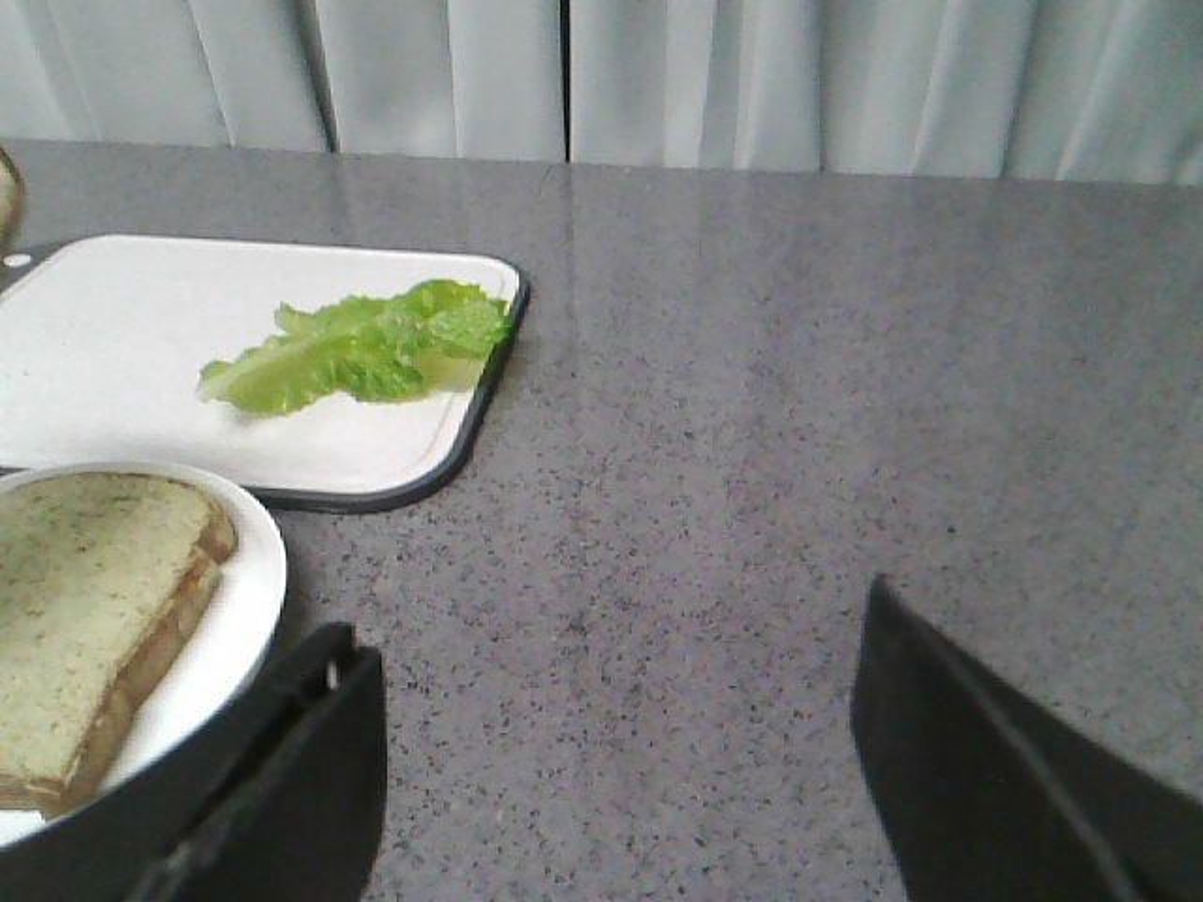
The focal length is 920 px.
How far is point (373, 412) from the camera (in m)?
0.459
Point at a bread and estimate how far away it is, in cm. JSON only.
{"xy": [109, 555], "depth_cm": 35.4}
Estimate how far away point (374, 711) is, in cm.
11.3
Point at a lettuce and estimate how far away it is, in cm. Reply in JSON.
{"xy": [373, 348], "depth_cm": 47.3}
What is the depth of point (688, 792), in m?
0.301
